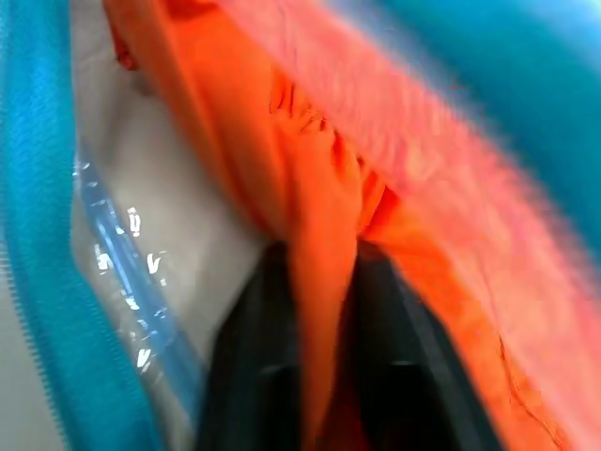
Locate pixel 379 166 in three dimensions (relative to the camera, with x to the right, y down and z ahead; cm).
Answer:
(2.3, -1.6, 9.9)

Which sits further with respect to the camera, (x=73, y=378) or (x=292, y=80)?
(x=292, y=80)

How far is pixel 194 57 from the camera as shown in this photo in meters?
0.087

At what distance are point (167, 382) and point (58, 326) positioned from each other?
2.5 centimetres

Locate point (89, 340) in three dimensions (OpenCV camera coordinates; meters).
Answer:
(-0.043, 0.024, 0.078)

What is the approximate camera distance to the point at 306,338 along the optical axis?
0.066m

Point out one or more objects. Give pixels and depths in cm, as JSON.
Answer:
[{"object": "orange cloth", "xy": [319, 169], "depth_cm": 8.3}]

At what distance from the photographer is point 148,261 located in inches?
3.55

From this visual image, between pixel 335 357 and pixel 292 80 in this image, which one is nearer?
pixel 335 357

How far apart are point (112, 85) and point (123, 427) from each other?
0.081 meters

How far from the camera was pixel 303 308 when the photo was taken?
0.066 meters

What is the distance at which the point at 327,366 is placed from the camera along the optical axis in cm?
6.6

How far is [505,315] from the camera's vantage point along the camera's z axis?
0.096 metres

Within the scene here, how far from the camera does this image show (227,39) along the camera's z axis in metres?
0.092

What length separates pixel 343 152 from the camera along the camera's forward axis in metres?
0.093

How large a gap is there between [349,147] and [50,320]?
3.10 inches

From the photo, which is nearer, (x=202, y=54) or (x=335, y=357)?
(x=335, y=357)
